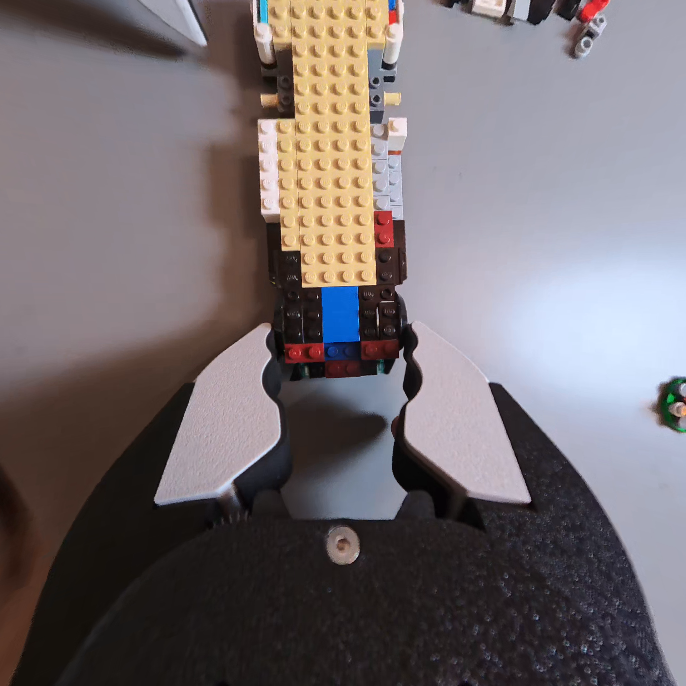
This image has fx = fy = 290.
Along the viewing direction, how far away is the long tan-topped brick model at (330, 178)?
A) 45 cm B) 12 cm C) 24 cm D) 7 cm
B
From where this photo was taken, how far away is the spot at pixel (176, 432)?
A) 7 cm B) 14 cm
A
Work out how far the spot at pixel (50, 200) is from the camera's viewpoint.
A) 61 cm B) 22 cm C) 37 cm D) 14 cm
D
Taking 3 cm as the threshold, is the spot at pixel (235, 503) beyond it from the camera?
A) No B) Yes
B
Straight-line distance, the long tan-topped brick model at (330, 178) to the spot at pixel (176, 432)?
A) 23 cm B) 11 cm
B
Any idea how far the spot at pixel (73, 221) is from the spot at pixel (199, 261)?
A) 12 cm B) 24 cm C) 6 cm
C
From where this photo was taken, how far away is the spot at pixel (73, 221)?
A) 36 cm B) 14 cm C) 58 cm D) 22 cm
B
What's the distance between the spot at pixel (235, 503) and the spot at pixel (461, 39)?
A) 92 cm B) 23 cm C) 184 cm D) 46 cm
B
